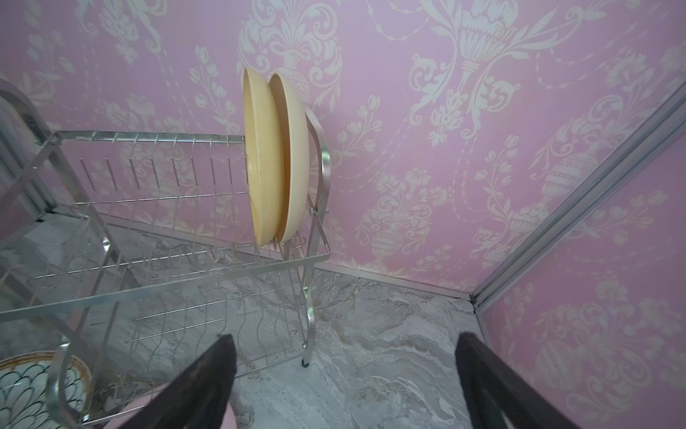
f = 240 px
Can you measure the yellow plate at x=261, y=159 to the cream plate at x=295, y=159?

It's about 1.3 inches.

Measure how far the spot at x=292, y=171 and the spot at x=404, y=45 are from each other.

~11.0 inches

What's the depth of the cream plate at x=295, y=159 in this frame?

9.1 inches.

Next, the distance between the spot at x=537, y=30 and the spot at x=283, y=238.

Somewhere around 17.4 inches.

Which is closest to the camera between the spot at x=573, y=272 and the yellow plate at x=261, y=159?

That would be the yellow plate at x=261, y=159.

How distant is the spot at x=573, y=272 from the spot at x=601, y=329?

Roughly 4.0 inches in a straight line.

